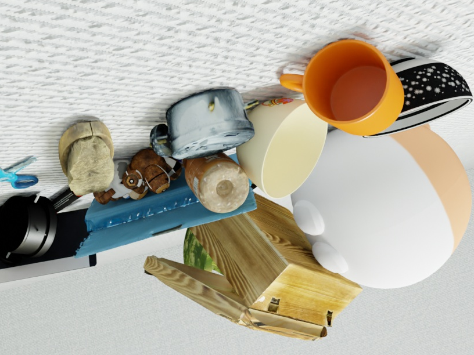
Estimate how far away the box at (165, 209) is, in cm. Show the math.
Edges: (76, 250), (255, 202)
True size ≈ 24.2 cm
Size in pixels = √((255 − 76)² + (250 − 202)²) = 185 px
Focal length ≈ 530 px
Depth = focal length × true size / size in pixels = 530 × 24.2 / 185 = 69.3 cm
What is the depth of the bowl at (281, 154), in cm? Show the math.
Edges: (281, 97), (281, 197)
True size ≈ 11.6 cm
Size in pixels = 197 − 97 = 100 px
Depth = focal length × true size / size in pixels = 530 × 11.6 / 100 = 61.5 cm
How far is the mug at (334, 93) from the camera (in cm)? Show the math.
Edges: (323, 47), (380, 132)
True size ≈ 10.1 cm
Size in pixels = √((380 − 323)² + (132 − 47)²) = 102 px
Depth = focal length × true size / size in pixels = 530 × 10.1 / 102 = 52.5 cm
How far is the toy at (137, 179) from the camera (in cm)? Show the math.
Edges: (93, 193), (181, 166)
True size ≈ 12.0 cm
Size in pixels = √((181 − 93)² + (193 − 166)²) = 92 px
Depth = focal length × true size / size in pixels = 530 × 12.0 / 92 = 69.1 cm
